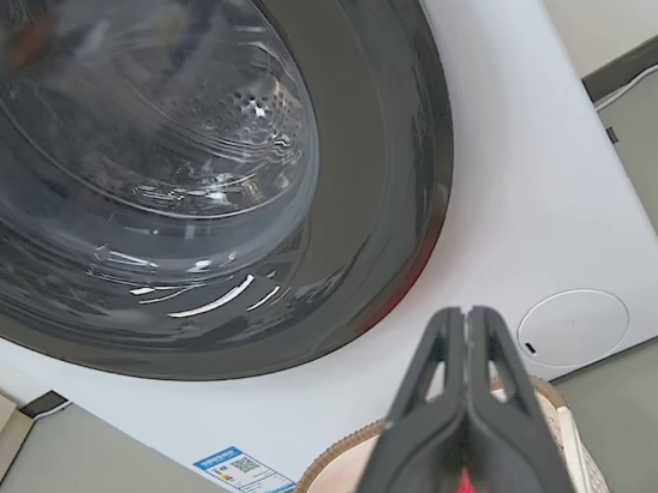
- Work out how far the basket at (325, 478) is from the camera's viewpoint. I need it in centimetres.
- 57.3 centimetres
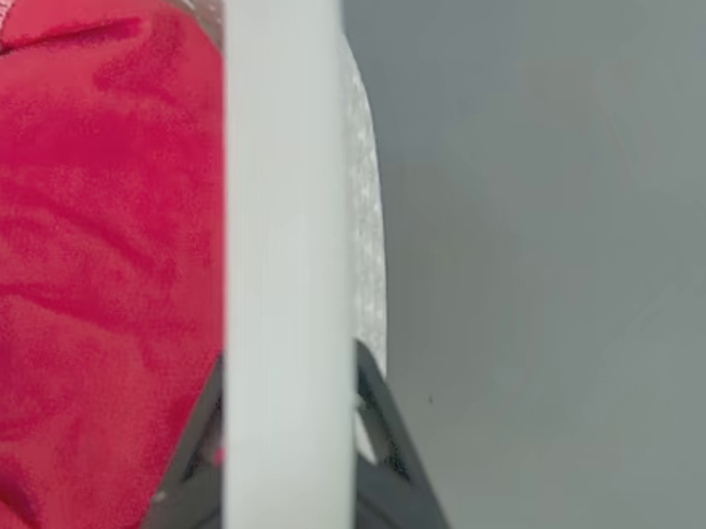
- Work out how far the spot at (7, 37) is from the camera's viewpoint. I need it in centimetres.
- 16.4 centimetres
